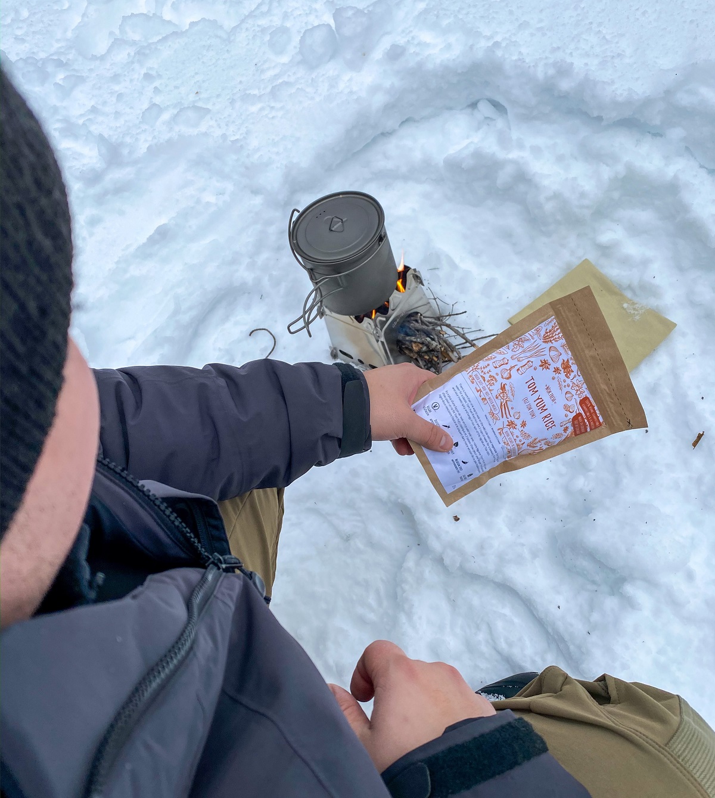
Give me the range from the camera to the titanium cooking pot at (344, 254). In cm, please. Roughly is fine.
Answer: 88
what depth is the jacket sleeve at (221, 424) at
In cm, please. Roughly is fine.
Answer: 74
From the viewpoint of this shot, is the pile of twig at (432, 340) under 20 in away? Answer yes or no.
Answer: no
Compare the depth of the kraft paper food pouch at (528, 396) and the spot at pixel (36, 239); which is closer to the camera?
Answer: spot at pixel (36, 239)
